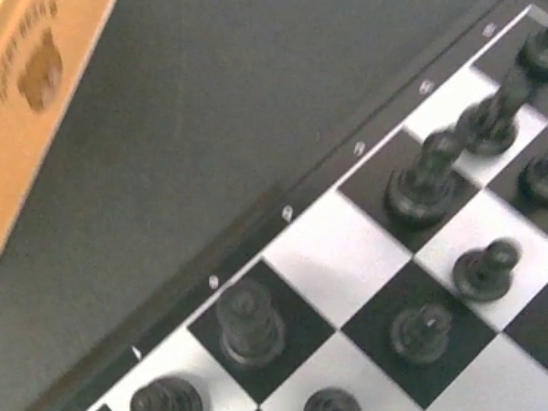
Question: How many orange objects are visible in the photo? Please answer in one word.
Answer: One

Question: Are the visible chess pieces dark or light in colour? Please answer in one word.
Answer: Dark

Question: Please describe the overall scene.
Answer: Part of a black-and-white chessboard with several dark chess pieces on it occupies the lower right of the view. The board lies beside a plain dark grey surface. In the upper left corner is the edge of an orange item bearing brown lettering and a brown emblem.

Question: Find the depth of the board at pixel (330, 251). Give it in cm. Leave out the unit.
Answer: 17.5

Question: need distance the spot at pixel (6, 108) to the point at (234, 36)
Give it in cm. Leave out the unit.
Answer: 9.4

